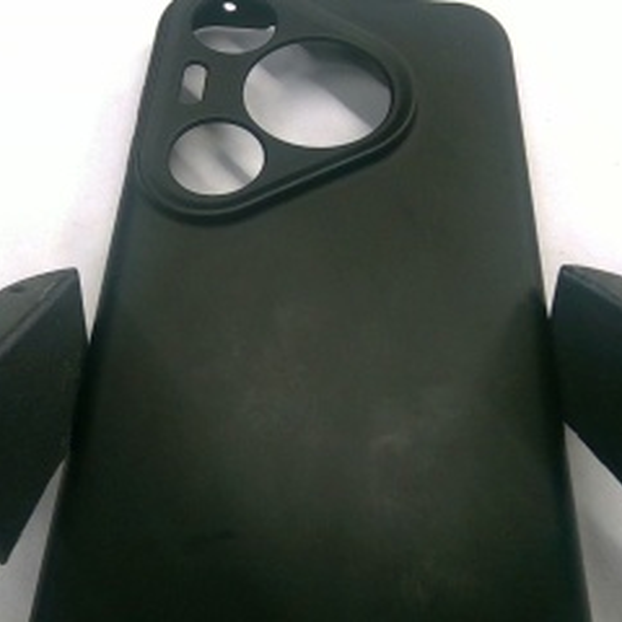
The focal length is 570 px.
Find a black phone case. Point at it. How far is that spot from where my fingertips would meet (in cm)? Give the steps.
Where the fingertips would meet: at (320, 343), depth ≈ 11.2 cm
Black phone case: at (317, 475), depth ≈ 7.7 cm
Forward = object depth − fingertip depth = 7.7 − 11.2 = -3.5 cm
Right of the fingertips ≈ -0.3 cm
Down from the fingertips ≈ 1.6 cm
Straight-line distance = √(forward² + right² + down²) = √((-3.5)² + (-0.3)² + 1.6²) = 3.9 cm
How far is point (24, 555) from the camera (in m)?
0.083
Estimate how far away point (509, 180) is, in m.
0.098
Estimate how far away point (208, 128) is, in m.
0.110
